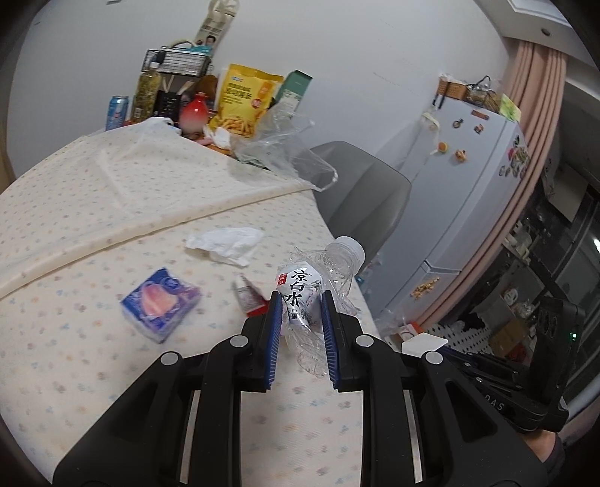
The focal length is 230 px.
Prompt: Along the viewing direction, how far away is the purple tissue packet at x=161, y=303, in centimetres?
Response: 18.0 cm.

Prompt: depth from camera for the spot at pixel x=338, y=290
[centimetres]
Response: 15.6 cm.

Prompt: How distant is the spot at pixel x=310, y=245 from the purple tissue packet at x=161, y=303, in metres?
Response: 0.270 m.

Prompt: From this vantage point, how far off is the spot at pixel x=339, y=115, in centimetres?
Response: 99.7 cm.

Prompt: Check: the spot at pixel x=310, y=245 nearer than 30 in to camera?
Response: Yes.

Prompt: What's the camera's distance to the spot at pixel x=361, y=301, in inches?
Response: 13.3 in.

